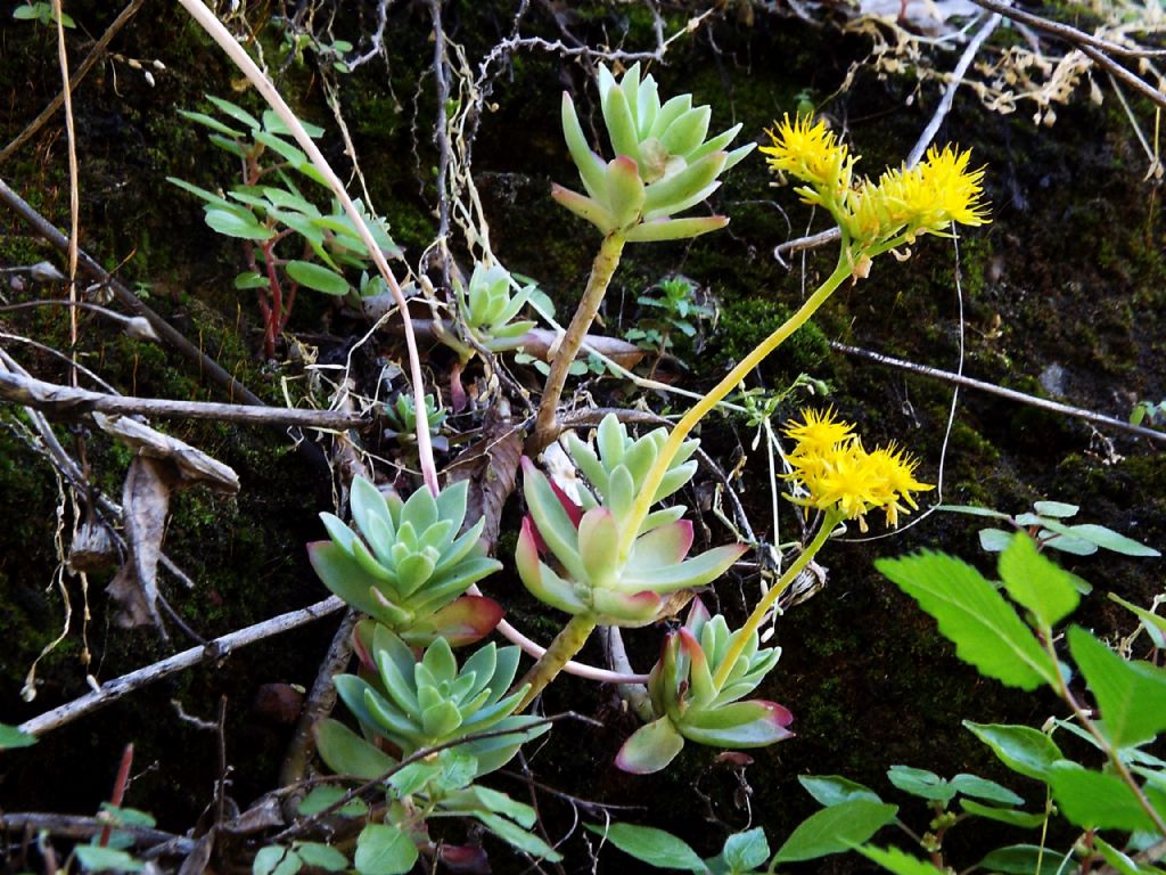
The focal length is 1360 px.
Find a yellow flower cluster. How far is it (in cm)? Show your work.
Location: (885, 197)
Edges: (762, 150), (985, 215)
Size in pixels = √((985 − 762)² + (215 − 150)²) = 232 px
Physical size ≈ 5.7 cm
Depth = focal length × physical size / size in pixels = 1360 × 5.7 / 232 = 33.4 cm
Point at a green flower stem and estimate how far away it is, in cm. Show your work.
Location: (724, 391)
Edges: (620, 554), (847, 242)
Size in pixels = √((847 − 620)² + (554 − 242)²) = 386 px
Physical size ≈ 9.8 cm
Depth = focal length × physical size / size in pixels = 1360 × 9.8 / 386 = 34.5 cm
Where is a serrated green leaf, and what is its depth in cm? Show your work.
Location: (972, 618)
Edges: (881, 559), (1054, 683)
Size in pixels = √((1054 − 881)² + (683 − 559)²) = 213 px
Physical size ≈ 4.0 cm
Depth = focal length × physical size / size in pixels = 1360 × 4.0 / 213 = 25.5 cm
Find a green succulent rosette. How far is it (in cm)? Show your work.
Location: (428, 708)
Edges: (319, 726), (524, 693)
Size in pixels = √((524 − 319)² + (726 − 693)²) = 208 px
Physical size ≈ 5.3 cm
Depth = focal length × physical size / size in pixels = 1360 × 5.3 / 208 = 34.7 cm
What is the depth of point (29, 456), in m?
0.40
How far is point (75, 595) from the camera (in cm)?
40.0
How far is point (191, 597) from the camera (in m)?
0.42
